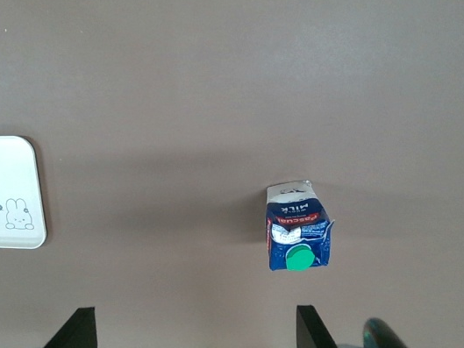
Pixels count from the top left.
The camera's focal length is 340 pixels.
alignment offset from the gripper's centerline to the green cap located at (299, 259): Right by 10.7 cm, down by 5.0 cm.
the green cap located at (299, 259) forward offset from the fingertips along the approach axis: 22.7 cm.
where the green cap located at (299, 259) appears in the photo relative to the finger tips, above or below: Above.
